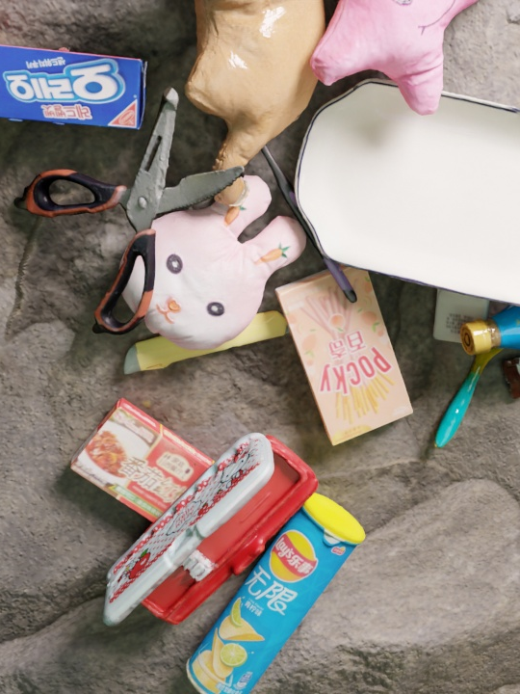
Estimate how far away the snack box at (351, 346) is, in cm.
81.3
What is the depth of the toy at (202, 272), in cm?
75.9
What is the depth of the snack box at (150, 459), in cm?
82.0
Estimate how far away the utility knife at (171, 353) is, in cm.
79.6
